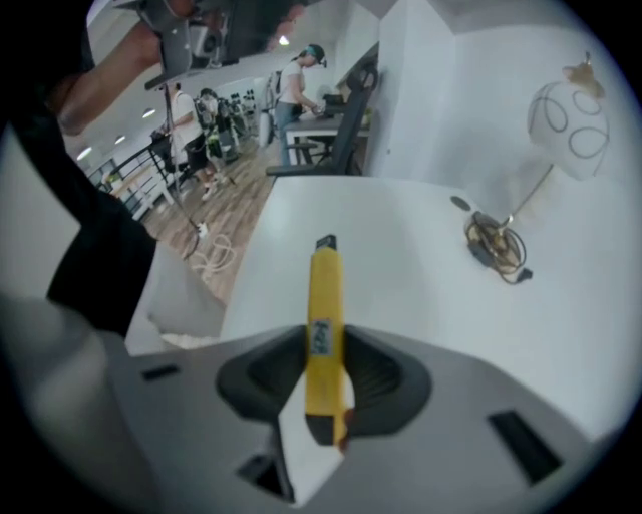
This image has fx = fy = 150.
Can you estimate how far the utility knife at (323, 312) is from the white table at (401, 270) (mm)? 155
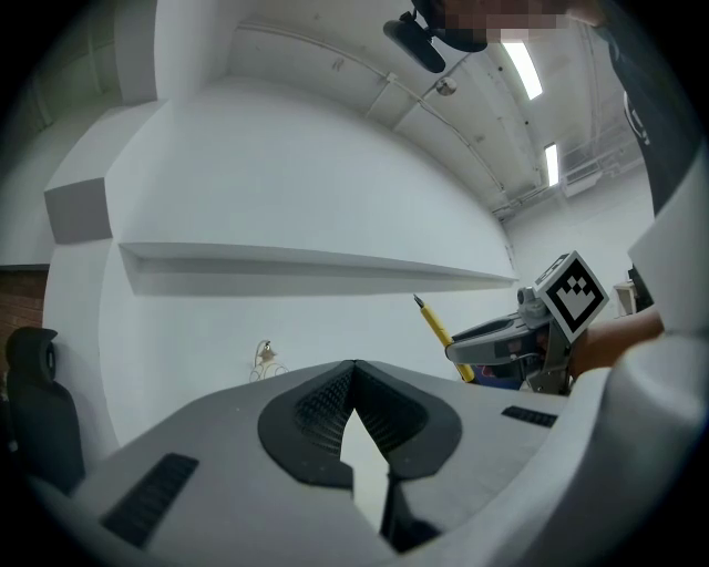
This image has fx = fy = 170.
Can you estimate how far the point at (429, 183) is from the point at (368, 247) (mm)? 1142
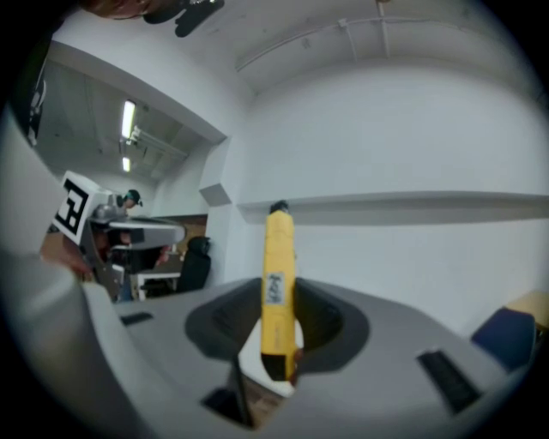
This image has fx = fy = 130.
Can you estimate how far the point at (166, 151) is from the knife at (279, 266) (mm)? 3285
